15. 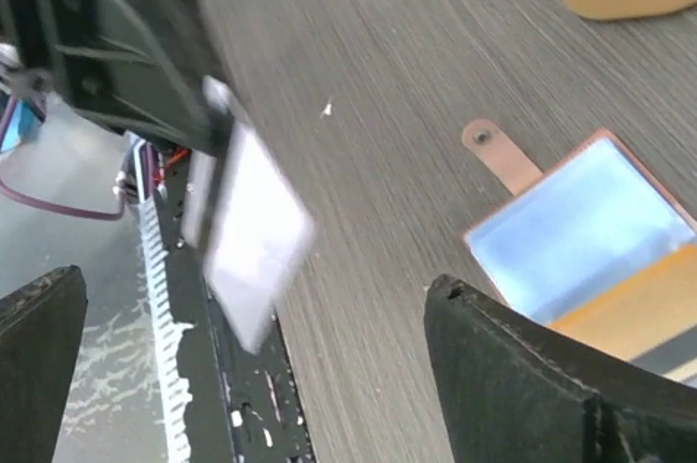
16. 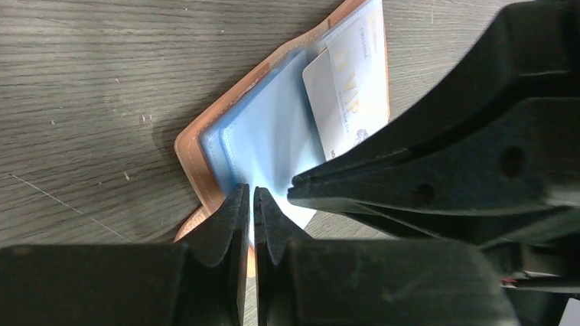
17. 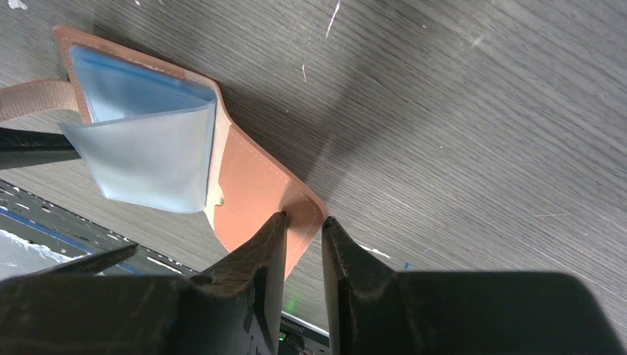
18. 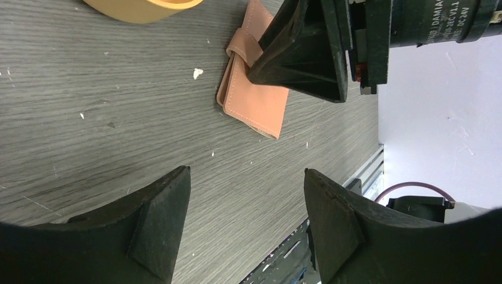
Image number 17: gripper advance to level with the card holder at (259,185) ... 1.3 cm
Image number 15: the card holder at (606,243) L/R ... Right
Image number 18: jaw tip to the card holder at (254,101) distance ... 8.7 cm
